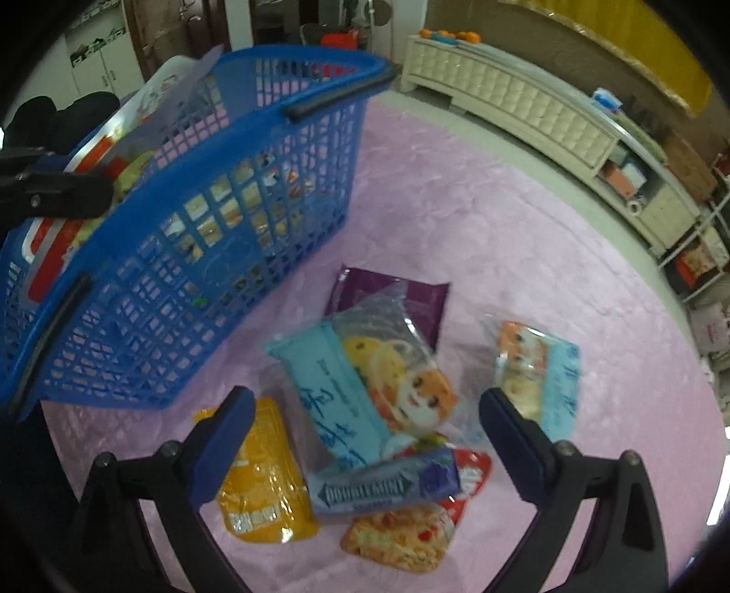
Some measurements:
### Check: the spot at pixel (345,175) nearer than 9.7 inches to camera? (Y/N)
Y

### Camera distance of the spot at pixel (378,135) in inches?
around 10.4 inches

### The spot at pixel (282,332) further away than the spot at pixel (372,85)? (Y/N)
Y

### Can you tell how far the spot at pixel (552,439) is from the camera in inches?
around 4.6 inches

